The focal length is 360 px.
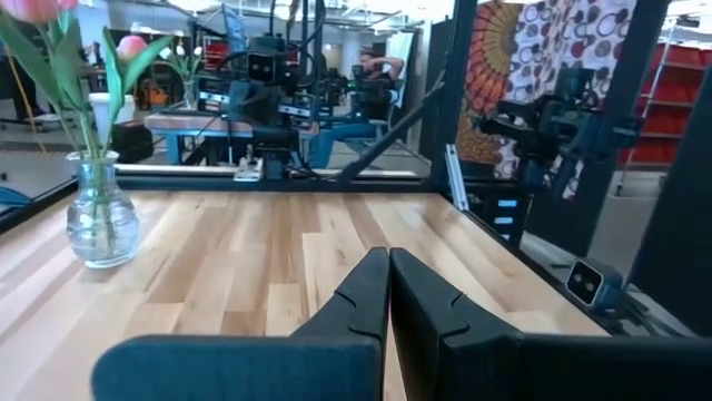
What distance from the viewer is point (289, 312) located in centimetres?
38.5

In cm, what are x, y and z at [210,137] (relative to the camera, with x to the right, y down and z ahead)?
(-72.2, -32.5, 176.0)

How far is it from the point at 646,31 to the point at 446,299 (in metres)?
2.644

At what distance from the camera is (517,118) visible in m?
0.939

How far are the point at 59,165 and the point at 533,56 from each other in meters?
4.511

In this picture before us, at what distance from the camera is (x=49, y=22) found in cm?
28.5

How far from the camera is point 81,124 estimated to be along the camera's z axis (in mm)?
374

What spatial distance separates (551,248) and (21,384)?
277.8 cm

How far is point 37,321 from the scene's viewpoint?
1.125 feet

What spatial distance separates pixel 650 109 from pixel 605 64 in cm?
140.9

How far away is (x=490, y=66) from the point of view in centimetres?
302.1

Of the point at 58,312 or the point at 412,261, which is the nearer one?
the point at 412,261

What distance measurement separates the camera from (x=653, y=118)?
3074mm

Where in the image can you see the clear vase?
(100, 221)

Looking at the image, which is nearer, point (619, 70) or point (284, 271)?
point (284, 271)

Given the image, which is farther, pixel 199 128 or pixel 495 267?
pixel 199 128

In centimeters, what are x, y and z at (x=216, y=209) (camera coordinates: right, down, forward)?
(-25.1, 1.1, 63.7)

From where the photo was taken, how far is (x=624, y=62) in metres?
2.023
